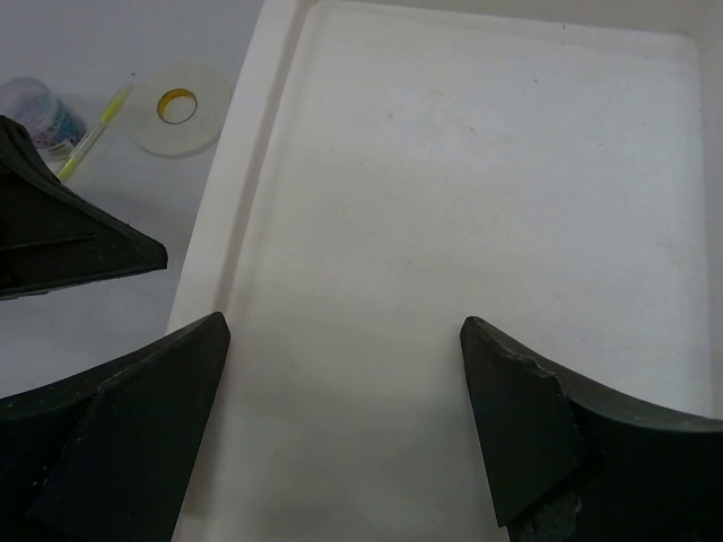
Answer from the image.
[request] Depth comparison between point (372, 475) and point (136, 262): which is farther?
[reply] Point (136, 262).
[request] Depth comparison between point (186, 306) and point (493, 96): which is farther?
[reply] Point (493, 96).
[request] Depth comparison between point (380, 443) and point (81, 131): which is farther?
[reply] Point (81, 131).
[request] Using depth, how far is point (380, 443) from point (493, 96) in centimetres?
[reply] Approximately 13.6 cm.
[request] What's the distance to point (397, 331) from the camera position in centimetres?
[reply] Approximately 15.0 cm.
